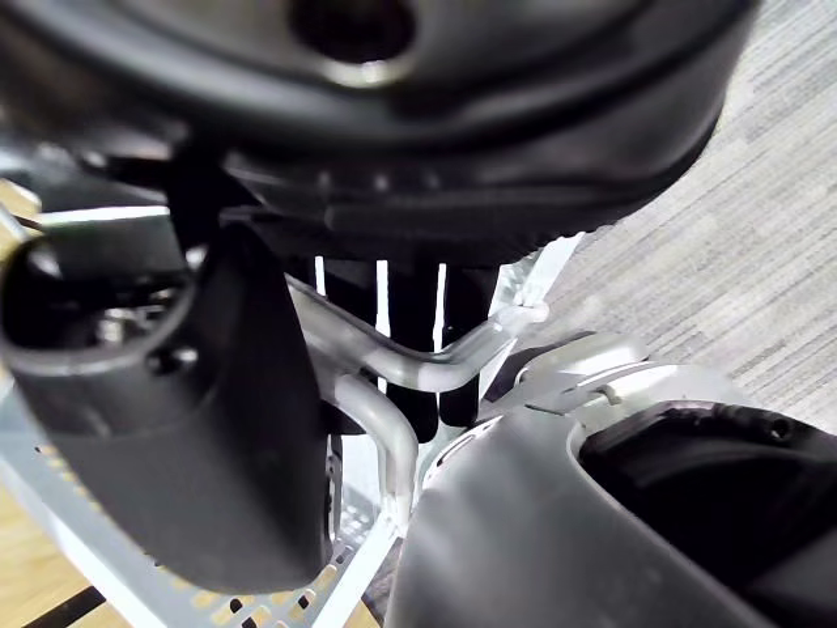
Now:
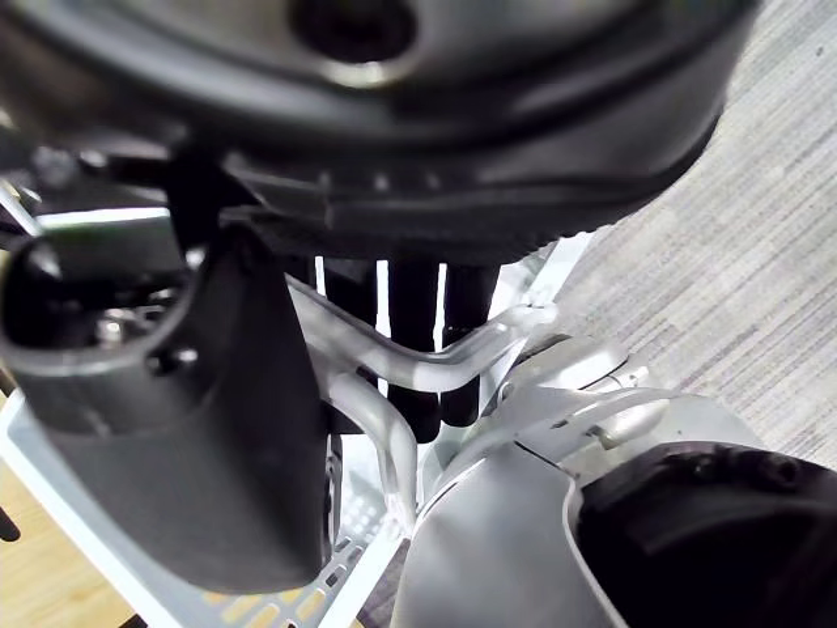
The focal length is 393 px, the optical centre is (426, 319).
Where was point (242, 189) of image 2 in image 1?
on the gripper
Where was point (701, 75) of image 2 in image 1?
on the gripper
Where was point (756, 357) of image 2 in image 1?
[781, 373]
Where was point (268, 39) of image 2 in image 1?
on the gripper
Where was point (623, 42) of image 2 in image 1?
on the gripper
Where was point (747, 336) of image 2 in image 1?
[774, 351]
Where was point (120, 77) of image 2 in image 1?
on the gripper
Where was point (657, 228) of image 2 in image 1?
[696, 233]
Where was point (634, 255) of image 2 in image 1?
[671, 258]
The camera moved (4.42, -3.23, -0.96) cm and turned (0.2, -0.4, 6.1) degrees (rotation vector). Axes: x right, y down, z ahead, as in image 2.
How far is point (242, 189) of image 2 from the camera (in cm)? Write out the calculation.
Match in image 1: it moves with the camera, so can't triangulate
Estimated depth: about 4.9 cm
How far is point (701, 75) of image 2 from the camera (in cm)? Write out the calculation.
Match in image 1: it moves with the camera, so can't triangulate
Estimated depth: about 5.0 cm
